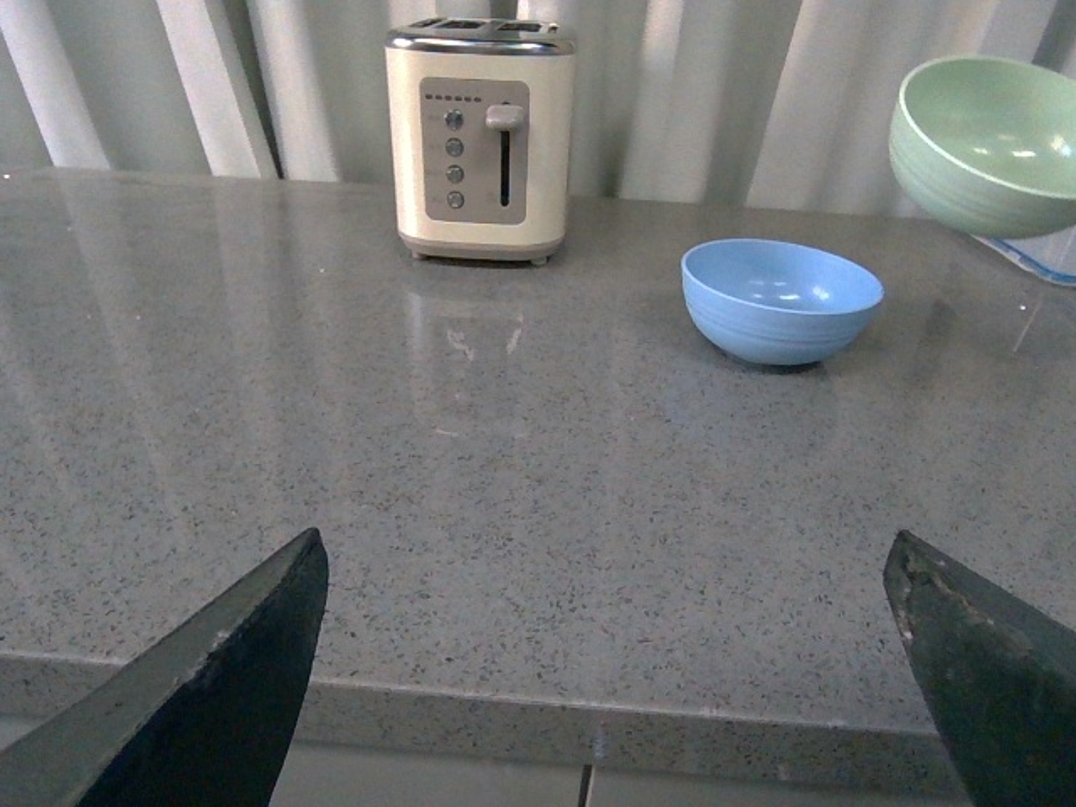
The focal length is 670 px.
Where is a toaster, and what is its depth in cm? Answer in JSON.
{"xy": [479, 88], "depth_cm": 49.7}
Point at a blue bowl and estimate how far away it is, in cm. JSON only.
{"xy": [764, 320], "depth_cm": 41.0}
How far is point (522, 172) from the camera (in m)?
0.531
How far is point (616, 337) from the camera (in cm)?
49.0
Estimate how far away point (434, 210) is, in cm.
55.3
